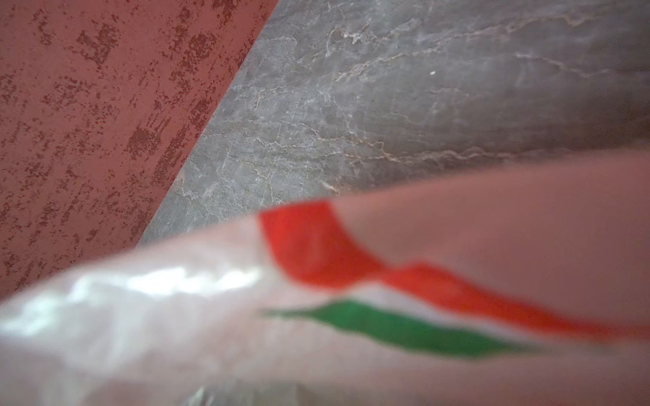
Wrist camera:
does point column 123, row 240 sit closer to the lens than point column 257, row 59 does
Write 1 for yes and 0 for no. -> 0
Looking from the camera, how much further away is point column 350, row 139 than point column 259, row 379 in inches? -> ~3.8 inches
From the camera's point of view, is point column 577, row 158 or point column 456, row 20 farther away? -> point column 456, row 20
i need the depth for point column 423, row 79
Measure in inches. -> ~5.5 inches
